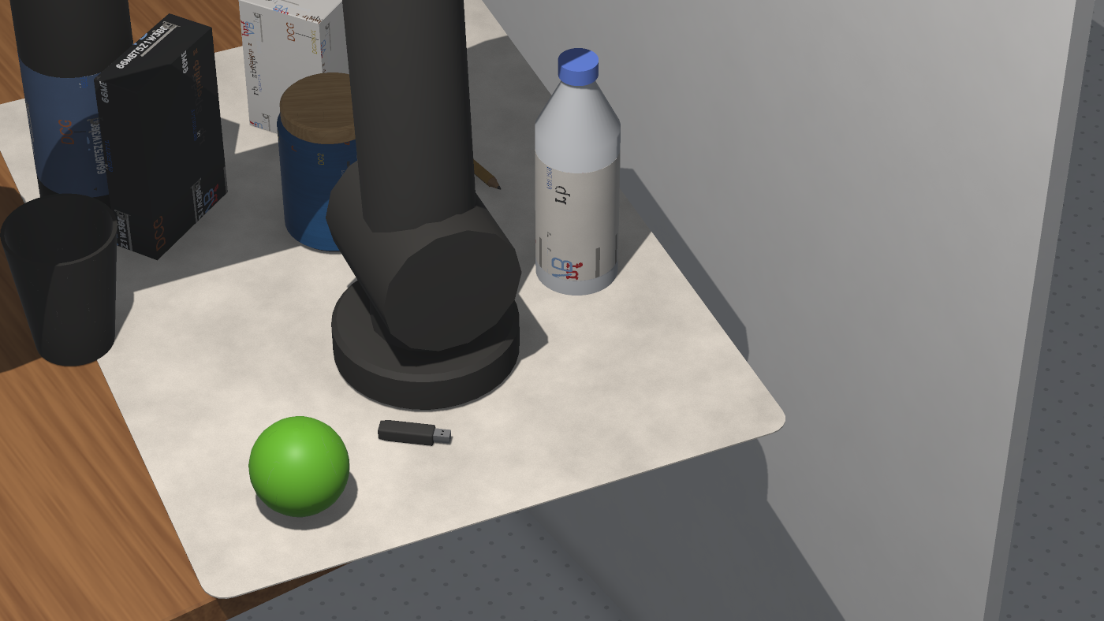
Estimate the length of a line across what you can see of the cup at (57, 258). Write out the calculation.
Physical size ≈ 12.7 cm
Edge pixels: (56, 363), (59, 194)
Size in the image = sqrt((59 - 56)^2 + (363 - 194)^2) = 169 px
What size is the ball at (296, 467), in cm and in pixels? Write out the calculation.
Physical size ≈ 7.0 cm
Edge pixels: (253, 489), (344, 444)
Size in the image = sqrt((344 - 253)^2 + (489 - 444)^2) = 102 px
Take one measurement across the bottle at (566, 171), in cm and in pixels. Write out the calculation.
Physical size ≈ 6.3 cm
Edge pixels: (535, 171), (619, 171)
Size in the image = 619 - 535 = 84 px
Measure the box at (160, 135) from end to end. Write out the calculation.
Physical size ≈ 17.4 cm
Edge pixels: (150, 30), (171, 246)
Size in the image = sqrt((171 - 150)^2 + (246 - 30)^2) = 217 px
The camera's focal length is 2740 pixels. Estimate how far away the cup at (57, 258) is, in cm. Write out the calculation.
Distance from the camera = focal length * physical size / size in the image = 2740 * 12.7 / 169 = 205.9 cm
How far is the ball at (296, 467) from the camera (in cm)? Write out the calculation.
Distance from the camera = focal length * physical size / size in the image = 2740 * 7.0 / 102 = 188.0 cm
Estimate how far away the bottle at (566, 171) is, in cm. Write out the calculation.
Distance from the camera = focal length * physical size / size in the image = 2740 * 6.3 / 84 = 205.5 cm
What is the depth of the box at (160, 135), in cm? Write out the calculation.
Distance from the camera = focal length * physical size / size in the image = 2740 * 17.4 / 217 = 219.7 cm
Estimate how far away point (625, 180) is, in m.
2.752
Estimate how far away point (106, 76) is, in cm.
206.1
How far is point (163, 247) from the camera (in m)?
2.152
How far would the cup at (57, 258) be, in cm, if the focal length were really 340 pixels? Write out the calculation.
Distance from the camera = focal length * physical size / size in the image = 340 * 12.7 / 169 = 25.6 cm
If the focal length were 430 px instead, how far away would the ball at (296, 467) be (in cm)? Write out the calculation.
Distance from the camera = focal length * physical size / size in the image = 430 * 7.0 / 102 = 29.5 cm
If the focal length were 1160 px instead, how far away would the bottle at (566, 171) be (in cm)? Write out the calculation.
Distance from the camera = focal length * physical size / size in the image = 1160 * 6.3 / 84 = 87.0 cm
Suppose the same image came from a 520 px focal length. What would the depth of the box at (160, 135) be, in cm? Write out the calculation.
Distance from the camera = focal length * physical size / size in the image = 520 * 17.4 / 217 = 41.7 cm
